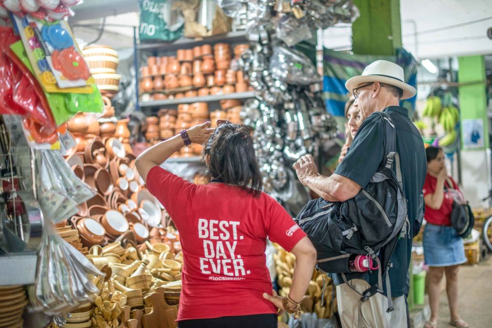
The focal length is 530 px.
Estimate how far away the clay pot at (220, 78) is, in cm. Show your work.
Opposite edges: (219, 69), (219, 85)
Real size: about 20.1 cm
Size in pixels = 85 - 69 = 16 px
Depth = focal length * real size / size in pixels = 530 * 20.1 / 16 = 665.8 cm
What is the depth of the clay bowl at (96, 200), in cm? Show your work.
Opposite edges: (86, 201), (106, 201)
Real size: about 16.7 cm
Size in pixels = 106 - 86 = 20 px
Depth = focal length * real size / size in pixels = 530 * 16.7 / 20 = 442.6 cm
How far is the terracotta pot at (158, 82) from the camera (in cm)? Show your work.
Opposite edges: (158, 75), (158, 90)
Real size: about 20.2 cm
Size in pixels = 90 - 75 = 15 px
Depth = focal length * real size / size in pixels = 530 * 20.2 / 15 = 713.7 cm
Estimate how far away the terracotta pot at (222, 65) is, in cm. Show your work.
Opposite edges: (215, 65), (230, 64)
Real size: about 18.1 cm
Size in pixels = sqrt((230 - 215)^2 + (65 - 64)^2) = 15 px
Depth = focal length * real size / size in pixels = 530 * 18.1 / 15 = 639.5 cm
